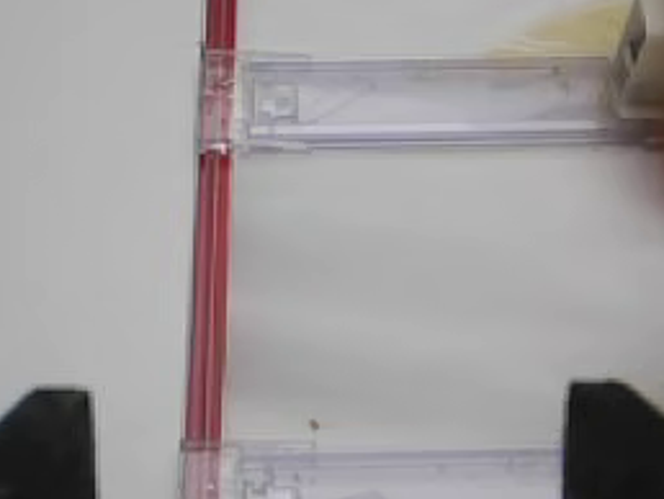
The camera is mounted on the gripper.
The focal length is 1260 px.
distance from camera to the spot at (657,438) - 10.4cm
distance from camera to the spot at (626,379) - 35.8cm
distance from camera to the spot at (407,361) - 36.1cm
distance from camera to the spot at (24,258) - 37.9cm
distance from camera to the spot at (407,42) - 42.0cm
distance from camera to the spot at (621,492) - 10.0cm
